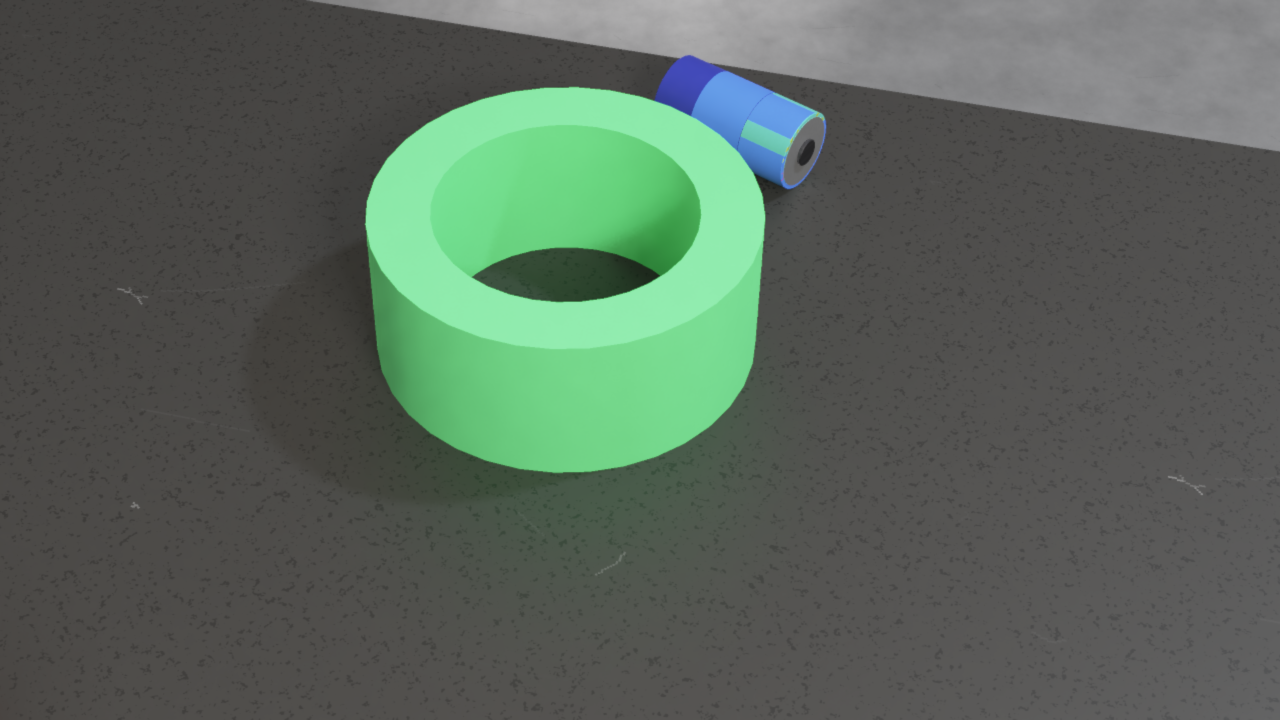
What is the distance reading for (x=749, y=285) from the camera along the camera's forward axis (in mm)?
587

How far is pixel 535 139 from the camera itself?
0.626 metres

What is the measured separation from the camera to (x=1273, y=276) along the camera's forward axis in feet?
2.148

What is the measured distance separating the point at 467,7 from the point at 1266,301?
1.328m

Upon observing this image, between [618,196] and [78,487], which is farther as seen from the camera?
[618,196]

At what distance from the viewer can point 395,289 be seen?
57.4 cm

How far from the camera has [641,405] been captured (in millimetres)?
579

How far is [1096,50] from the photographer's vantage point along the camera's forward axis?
1.867 meters

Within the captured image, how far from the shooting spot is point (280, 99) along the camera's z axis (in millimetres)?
708

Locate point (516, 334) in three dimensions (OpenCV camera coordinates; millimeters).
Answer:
(-33, -7, 561)

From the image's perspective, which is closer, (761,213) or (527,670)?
(527,670)

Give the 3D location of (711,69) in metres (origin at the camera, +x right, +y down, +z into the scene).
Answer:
(0.023, -0.093, 0.682)

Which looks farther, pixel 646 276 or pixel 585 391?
pixel 646 276

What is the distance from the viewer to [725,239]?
23.22 inches

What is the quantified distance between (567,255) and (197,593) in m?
0.164

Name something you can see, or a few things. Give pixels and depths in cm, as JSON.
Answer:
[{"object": "battery", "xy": [747, 119], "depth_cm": 66.8}]

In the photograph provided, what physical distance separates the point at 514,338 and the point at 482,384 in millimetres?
20

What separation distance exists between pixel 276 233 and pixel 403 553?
0.451ft
